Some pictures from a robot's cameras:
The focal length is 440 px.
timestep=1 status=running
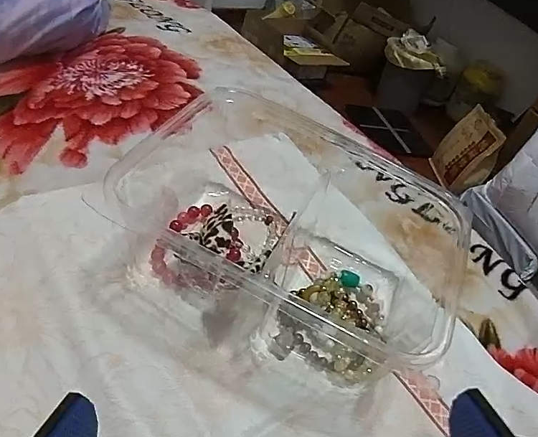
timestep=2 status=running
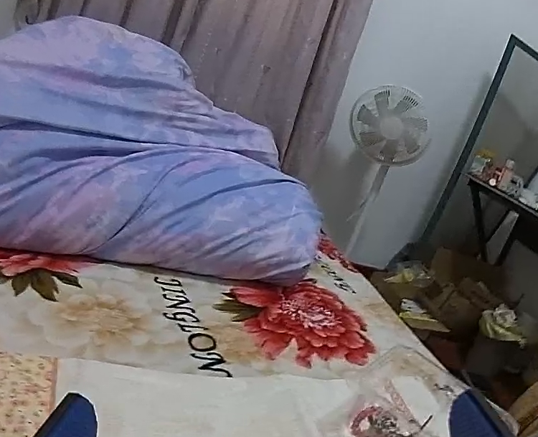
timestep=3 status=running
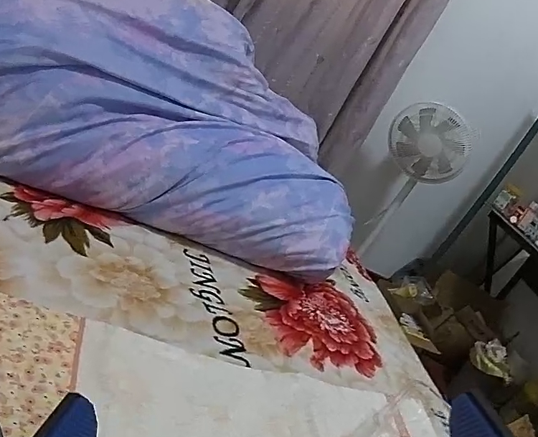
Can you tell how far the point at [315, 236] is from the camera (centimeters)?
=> 78.1 cm.
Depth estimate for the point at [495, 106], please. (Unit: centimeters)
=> 181.7 cm.
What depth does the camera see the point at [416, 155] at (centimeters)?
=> 169.0 cm.
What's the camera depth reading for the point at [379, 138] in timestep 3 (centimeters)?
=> 184.3 cm.
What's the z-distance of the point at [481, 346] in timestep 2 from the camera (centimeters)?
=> 165.6 cm.
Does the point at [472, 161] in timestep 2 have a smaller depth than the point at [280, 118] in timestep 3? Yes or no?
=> No.
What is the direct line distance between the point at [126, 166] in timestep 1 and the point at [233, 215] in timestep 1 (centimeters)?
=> 10.3 cm.
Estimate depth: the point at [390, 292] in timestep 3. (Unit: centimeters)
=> 186.7 cm.
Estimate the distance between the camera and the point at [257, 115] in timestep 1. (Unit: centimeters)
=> 47.8 cm.
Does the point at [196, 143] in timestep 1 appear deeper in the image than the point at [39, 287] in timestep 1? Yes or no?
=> Yes.
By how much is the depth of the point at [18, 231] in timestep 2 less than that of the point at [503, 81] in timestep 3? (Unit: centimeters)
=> 116.8 cm.
